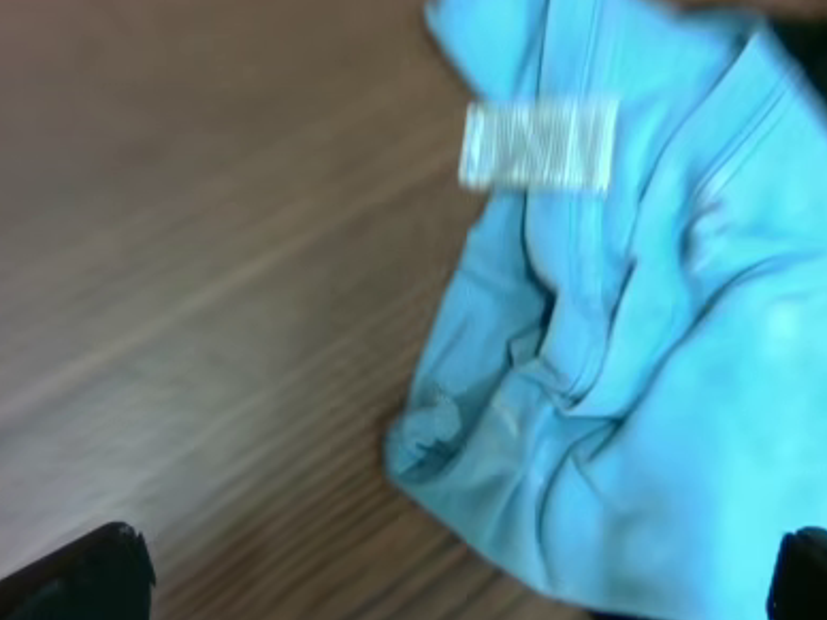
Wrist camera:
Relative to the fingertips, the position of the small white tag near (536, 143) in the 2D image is higher.
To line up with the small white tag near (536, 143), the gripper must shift right.
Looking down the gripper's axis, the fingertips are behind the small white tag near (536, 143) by 0.137 meters.
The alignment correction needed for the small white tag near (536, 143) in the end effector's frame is 0.022 meters to the right and 0.031 meters up.
